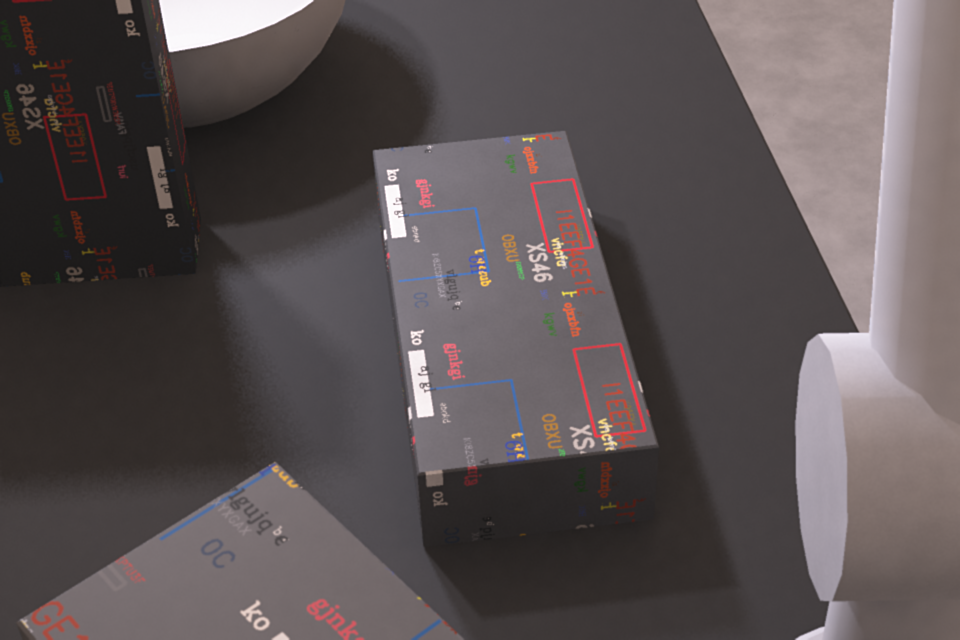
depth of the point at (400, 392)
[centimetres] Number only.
63.4
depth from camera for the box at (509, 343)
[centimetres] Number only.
59.4
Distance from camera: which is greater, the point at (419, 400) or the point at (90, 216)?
point at (90, 216)
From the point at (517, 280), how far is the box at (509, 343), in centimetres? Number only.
3.6
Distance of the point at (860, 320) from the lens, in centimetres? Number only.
190.8
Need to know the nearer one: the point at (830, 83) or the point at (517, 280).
point at (517, 280)
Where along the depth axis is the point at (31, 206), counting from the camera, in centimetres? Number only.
65.9
